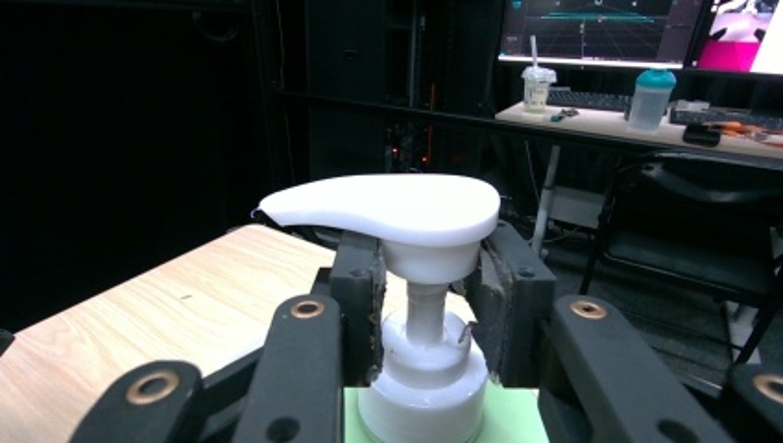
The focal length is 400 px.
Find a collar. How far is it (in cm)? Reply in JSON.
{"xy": [421, 364], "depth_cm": 11.4}
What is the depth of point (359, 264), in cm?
8.3
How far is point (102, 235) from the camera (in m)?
1.25
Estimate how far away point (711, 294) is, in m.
1.03
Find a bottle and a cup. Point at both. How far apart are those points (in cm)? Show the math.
Bottle: pixel (649, 100), depth ~ 103.5 cm
Cup: pixel (538, 87), depth ~ 122.8 cm
Offset across the image ~ 23.9 cm
Depth offset = 122.8 - 103.5 = 19.3 cm
Straight-line distance = sqrt(offset across the image**2 + depth offset**2) = sqrt(23.9**2 + 19.3**2) = 30.7 cm
